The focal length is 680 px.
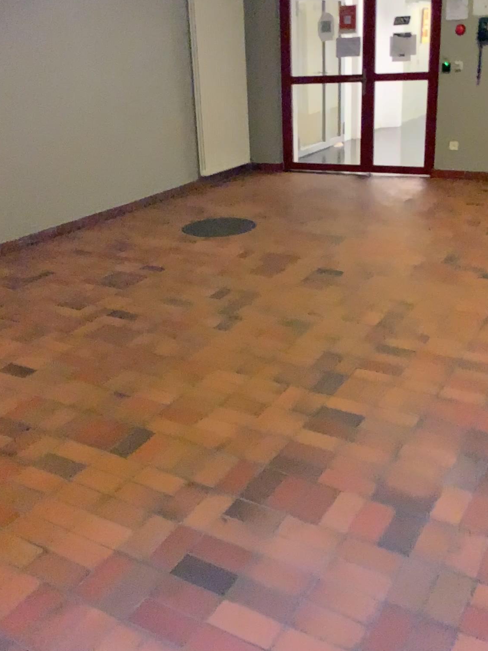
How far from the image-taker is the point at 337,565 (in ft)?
6.94

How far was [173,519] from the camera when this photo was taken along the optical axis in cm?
234

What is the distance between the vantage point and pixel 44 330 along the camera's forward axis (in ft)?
12.9

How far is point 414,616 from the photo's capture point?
1.93 m

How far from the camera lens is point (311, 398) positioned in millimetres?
3088

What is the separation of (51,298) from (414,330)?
90.9 inches

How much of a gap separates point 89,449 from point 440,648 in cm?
149

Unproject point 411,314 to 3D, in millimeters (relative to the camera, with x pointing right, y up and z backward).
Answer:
(956, 65, -3917)

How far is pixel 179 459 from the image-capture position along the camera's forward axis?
2674mm

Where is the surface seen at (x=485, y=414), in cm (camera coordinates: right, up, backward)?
(100, -37, -288)

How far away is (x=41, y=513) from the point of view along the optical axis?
2397mm

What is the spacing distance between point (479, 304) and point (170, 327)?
180 centimetres

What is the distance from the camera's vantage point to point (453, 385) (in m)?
3.13

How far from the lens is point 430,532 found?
88.0 inches

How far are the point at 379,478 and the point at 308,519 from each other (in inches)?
13.8

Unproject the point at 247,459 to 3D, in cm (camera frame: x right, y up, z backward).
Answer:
(1, -51, -266)

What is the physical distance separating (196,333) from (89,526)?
163 centimetres
